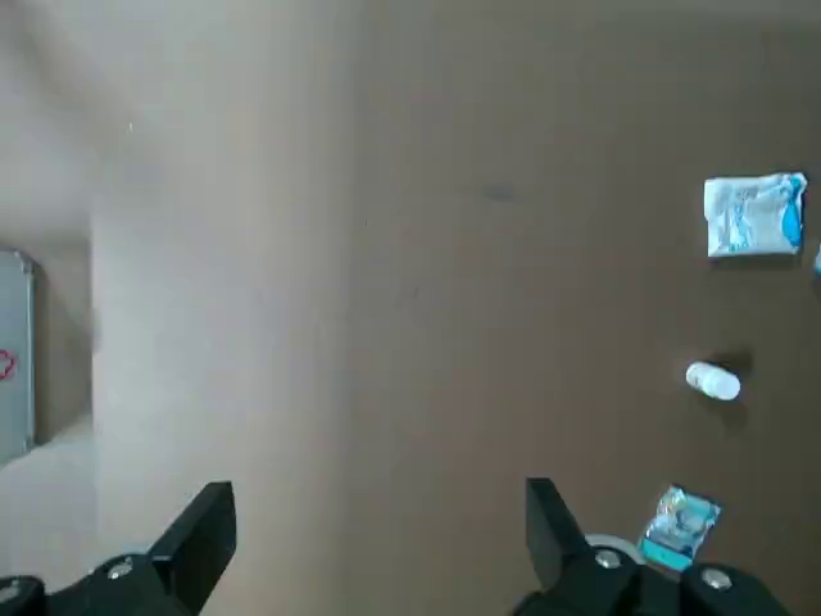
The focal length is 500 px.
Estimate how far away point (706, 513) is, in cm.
62.5
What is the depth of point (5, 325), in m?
0.56
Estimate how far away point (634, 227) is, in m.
0.59
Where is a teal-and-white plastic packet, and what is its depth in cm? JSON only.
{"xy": [680, 526], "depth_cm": 62.8}
